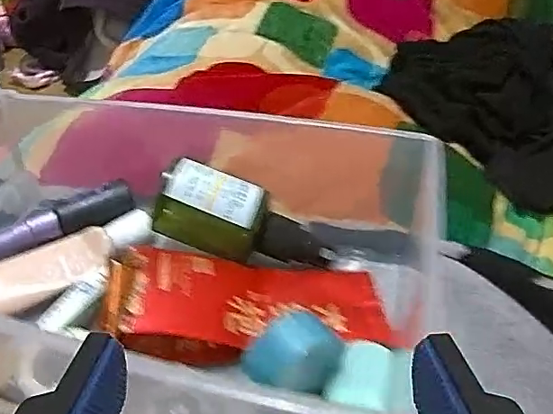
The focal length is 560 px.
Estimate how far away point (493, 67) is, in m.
0.612
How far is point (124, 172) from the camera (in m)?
0.316
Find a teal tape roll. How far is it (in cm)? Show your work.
Pixel: (294, 350)
Endpoints: (260, 332), (332, 380)
Apparent size = √((332 − 260)² + (380 − 332)²) = 87 px
Actual size ≈ 3.4 cm
Distance from the camera = focal length × actual size / apparent size = 560 × 3.4 / 87 = 21.9 cm
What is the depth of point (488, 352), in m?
0.237
